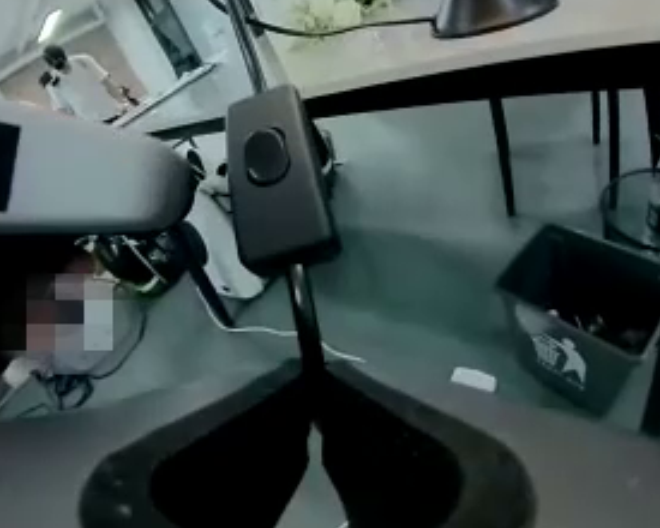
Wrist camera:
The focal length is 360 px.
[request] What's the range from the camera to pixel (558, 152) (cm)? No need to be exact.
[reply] 112
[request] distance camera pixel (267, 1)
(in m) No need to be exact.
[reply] 3.18
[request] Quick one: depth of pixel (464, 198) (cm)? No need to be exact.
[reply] 118
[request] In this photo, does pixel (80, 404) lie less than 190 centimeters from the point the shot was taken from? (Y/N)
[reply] Y
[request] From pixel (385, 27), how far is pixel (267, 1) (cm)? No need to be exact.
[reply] 388
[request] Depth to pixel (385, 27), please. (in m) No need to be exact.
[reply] 0.32
